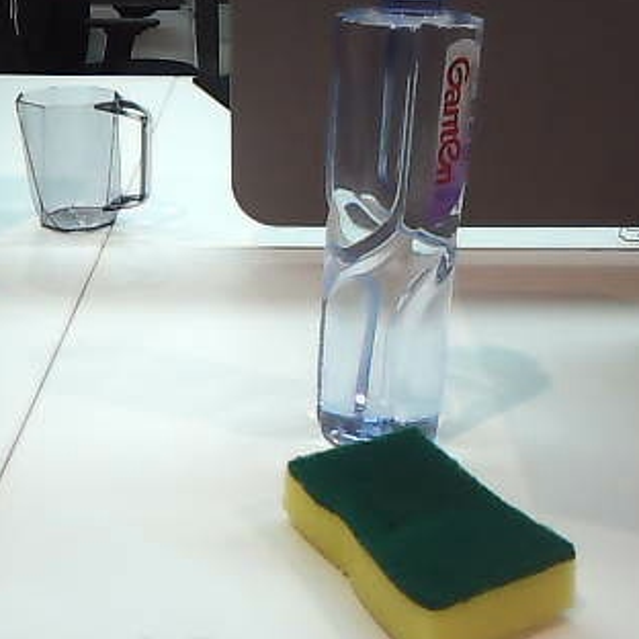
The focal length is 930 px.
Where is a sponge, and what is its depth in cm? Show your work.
Pixel: (431, 543)
Edge pixels: (354, 445), (521, 638)
Apparent size = sqrt((521 - 354)**2 + (638 - 445)**2) = 255 px
Actual size ~ 10.2 cm
Distance from the camera = focal length * actual size / apparent size = 930 * 10.2 / 255 = 37.2 cm
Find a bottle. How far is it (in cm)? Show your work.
Pixel: (394, 199)
Edge pixels: (326, 190), (463, 198)
Apparent size = sqrt((463 - 326)**2 + (198 - 190)**2) = 137 px
Actual size ~ 6.1 cm
Distance from the camera = focal length * actual size / apparent size = 930 * 6.1 / 137 = 41.4 cm
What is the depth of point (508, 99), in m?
0.67
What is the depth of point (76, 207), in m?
0.75
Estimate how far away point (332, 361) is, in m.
0.46
